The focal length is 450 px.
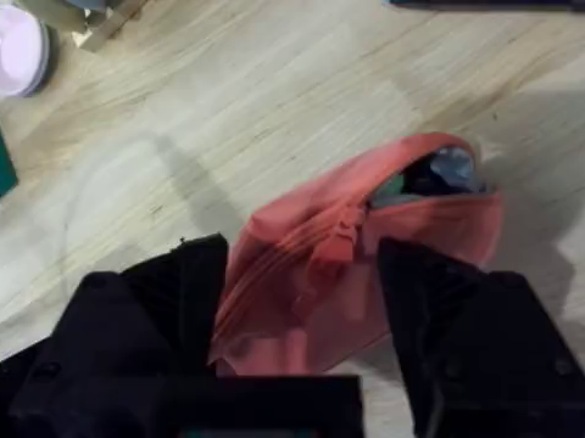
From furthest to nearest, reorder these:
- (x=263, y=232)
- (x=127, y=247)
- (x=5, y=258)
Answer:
(x=5, y=258) > (x=127, y=247) > (x=263, y=232)

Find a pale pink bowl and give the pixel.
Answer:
[15,50]

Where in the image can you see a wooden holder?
[100, 16]

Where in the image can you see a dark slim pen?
(513,6)

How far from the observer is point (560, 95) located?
0.743 ft

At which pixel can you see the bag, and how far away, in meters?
(306, 305), 0.228 meters

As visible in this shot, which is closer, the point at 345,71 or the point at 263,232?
the point at 263,232

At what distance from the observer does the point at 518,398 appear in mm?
99

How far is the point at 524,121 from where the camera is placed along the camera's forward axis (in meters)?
0.234

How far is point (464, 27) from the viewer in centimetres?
24.4

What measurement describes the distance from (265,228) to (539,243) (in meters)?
0.145

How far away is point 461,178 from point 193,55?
0.212 m

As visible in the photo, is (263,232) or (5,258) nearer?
(263,232)

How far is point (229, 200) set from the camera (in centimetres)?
31.6

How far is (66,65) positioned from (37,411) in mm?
355

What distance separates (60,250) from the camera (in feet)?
1.293

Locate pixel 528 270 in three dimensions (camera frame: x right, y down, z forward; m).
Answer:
(0.126, 0.028, 0.237)

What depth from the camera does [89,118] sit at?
37.1 centimetres

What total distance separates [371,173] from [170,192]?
17.9 centimetres

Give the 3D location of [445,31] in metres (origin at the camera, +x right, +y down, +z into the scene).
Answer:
(0.086, -0.106, 0.248)

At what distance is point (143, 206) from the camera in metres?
0.351
